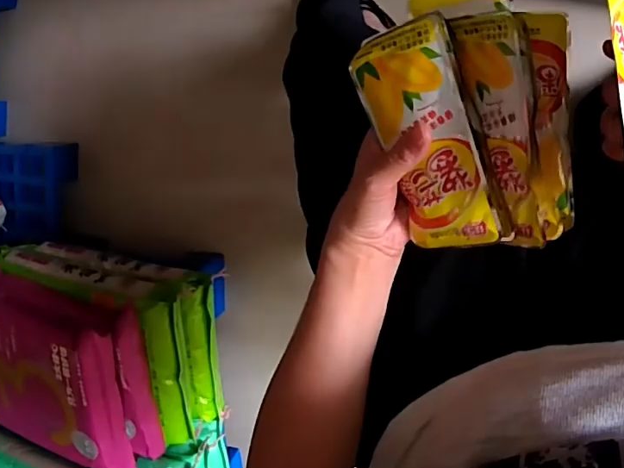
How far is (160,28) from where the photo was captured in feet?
3.320

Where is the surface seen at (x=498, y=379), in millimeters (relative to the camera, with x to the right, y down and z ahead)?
(116, 95, 319)

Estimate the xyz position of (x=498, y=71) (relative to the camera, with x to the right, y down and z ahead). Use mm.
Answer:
(109, -99, 297)

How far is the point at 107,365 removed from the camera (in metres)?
0.755

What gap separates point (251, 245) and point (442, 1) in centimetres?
78.9

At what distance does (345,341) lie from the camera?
371mm

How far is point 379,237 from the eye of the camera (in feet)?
1.255

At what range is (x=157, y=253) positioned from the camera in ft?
3.613

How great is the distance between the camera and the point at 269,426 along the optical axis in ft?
1.189

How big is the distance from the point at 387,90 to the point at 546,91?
10.6 centimetres

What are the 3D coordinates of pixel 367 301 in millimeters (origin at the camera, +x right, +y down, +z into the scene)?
(40, 49, 389)

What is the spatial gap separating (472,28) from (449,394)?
0.810 feet

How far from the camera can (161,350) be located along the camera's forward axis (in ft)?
2.774

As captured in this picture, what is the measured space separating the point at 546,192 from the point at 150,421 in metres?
0.743

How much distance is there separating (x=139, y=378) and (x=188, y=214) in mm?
394

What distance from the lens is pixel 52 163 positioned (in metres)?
1.073

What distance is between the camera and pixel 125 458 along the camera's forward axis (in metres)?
0.797
